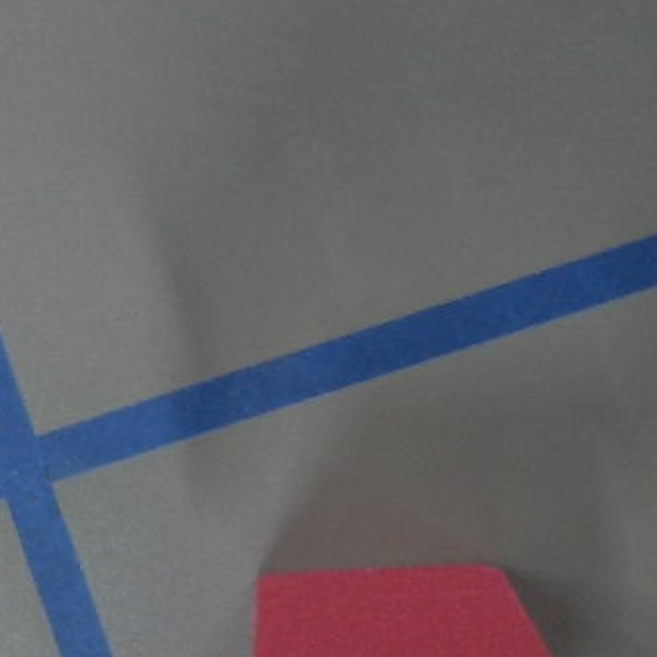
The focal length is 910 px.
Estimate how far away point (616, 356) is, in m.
0.183
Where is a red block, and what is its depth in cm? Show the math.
Position in the image: (437, 636)
Opposite edges: (257, 635), (538, 635)
Size in pixels = 538 - 257 = 281 px
Real size ~ 4.8 cm
Depth = focal length * real size / size in pixels = 910 * 4.8 / 281 = 15.5 cm
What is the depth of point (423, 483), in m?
0.186
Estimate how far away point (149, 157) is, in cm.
18.1
